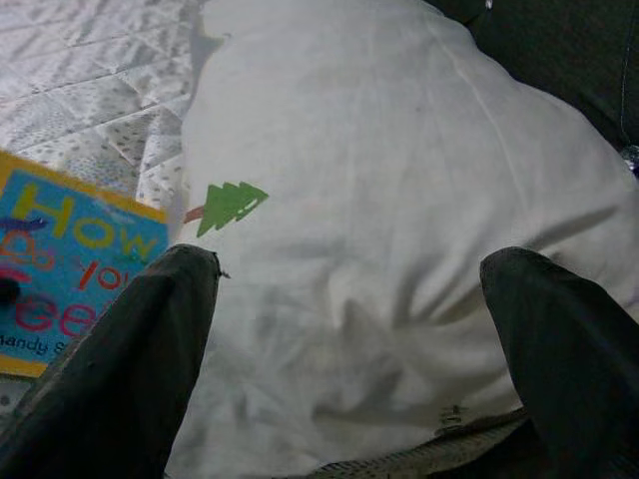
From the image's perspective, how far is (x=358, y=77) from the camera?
0.280m

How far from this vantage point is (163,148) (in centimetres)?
48.0

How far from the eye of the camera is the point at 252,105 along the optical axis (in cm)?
29.4

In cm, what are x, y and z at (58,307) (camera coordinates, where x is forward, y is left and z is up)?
(30.3, 19.4, -5.4)

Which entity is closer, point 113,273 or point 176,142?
point 113,273

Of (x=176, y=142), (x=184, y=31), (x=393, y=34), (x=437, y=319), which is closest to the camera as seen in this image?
(x=437, y=319)

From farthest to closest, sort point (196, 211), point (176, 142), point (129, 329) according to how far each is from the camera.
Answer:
point (176, 142) > point (196, 211) > point (129, 329)

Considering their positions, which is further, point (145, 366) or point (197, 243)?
point (197, 243)

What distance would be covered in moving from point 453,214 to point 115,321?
0.185 m

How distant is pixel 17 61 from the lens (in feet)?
1.832

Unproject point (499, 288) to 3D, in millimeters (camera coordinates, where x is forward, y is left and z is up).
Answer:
(96, -43, -13)

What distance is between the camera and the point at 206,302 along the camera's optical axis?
93 mm

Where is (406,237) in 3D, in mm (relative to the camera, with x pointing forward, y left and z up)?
(215, -46, -1)

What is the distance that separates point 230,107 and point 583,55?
27.3 centimetres

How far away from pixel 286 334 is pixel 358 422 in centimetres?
7.5

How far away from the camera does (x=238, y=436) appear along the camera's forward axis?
26.1cm

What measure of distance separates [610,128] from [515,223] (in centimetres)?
14.7

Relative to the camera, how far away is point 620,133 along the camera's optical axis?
0.279m

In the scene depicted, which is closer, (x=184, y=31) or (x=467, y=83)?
(x=467, y=83)

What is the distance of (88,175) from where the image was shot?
0.431 metres

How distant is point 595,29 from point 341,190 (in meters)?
0.240

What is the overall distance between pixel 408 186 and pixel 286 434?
0.168m

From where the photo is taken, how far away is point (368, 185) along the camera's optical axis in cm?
22.9
